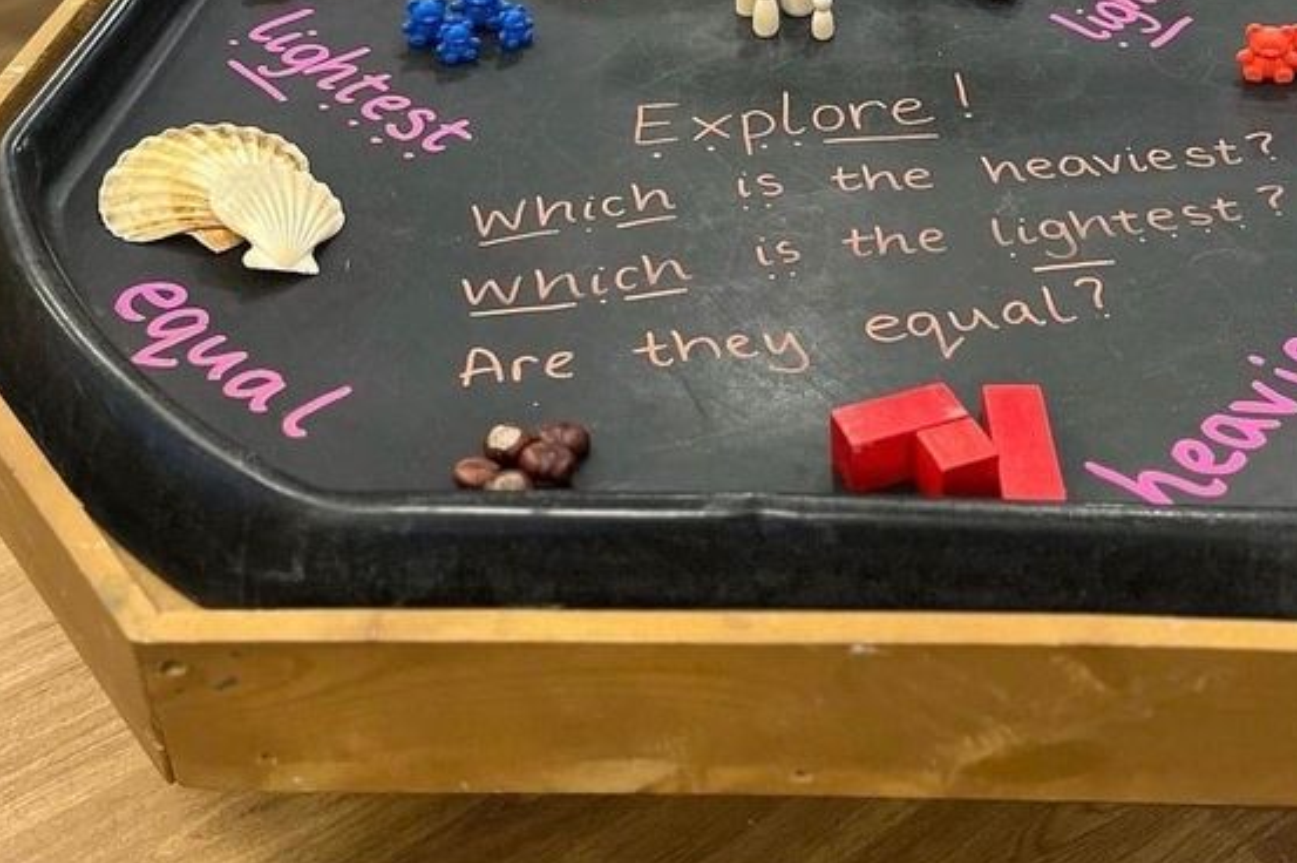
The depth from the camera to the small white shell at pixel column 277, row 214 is 123 cm.
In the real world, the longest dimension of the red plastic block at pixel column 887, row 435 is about 6 cm.
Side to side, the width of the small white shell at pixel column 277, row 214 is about 6 cm.
